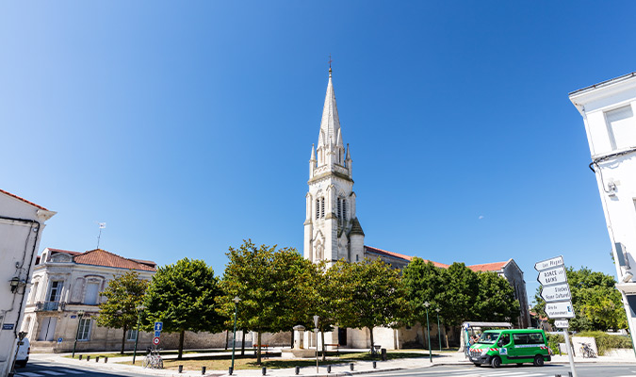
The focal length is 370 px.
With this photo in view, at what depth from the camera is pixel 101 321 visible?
3456cm

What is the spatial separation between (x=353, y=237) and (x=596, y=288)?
113 feet

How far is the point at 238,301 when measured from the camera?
22766 mm

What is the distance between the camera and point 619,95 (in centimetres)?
1116

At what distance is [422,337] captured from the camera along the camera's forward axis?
1885 inches

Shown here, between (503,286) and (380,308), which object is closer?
(380,308)

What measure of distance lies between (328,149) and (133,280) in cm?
3588

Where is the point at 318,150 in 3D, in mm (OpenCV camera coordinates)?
(162, -6563, 62812)

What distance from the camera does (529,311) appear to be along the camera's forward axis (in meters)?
71.4

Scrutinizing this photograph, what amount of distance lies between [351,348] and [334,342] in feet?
9.91

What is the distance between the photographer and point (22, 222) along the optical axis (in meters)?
16.3

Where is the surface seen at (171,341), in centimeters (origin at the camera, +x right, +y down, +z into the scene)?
(-1776, 1862, 4441)

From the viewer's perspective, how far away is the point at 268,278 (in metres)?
25.8

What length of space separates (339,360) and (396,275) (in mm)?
9439

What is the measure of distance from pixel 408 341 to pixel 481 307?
32.3 ft

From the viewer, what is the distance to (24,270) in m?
16.1

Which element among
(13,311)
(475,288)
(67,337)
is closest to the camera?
(13,311)

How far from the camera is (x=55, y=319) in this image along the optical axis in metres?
39.0

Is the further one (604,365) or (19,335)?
(604,365)

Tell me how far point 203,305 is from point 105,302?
18472 mm

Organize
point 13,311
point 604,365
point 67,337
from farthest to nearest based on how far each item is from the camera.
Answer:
point 67,337
point 604,365
point 13,311

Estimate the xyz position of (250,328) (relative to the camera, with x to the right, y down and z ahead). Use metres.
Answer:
(-5.05, 10.41, 27.17)

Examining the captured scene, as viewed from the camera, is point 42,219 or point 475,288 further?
point 475,288
